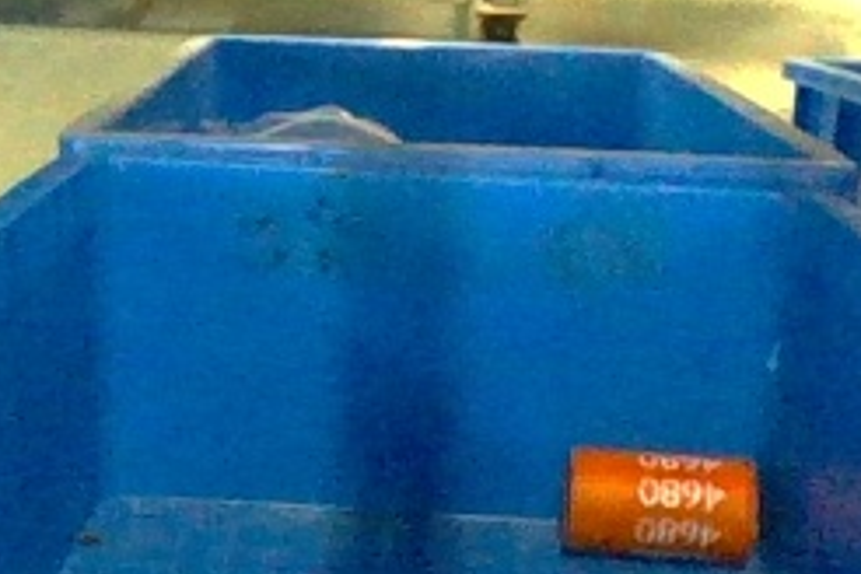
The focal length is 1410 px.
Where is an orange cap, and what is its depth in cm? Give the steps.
Pixel: (638, 502)
Edge pixels: (569, 498), (758, 512)
Apparent size = √((758 − 569)² + (512 − 498)²) = 190 px
Physical size ≈ 7.8 cm
Distance from the camera = focal length × physical size / apparent size = 1410 × 7.8 / 190 = 57.9 cm
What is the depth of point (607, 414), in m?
0.616
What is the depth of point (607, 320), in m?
0.603
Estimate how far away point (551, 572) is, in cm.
59.6
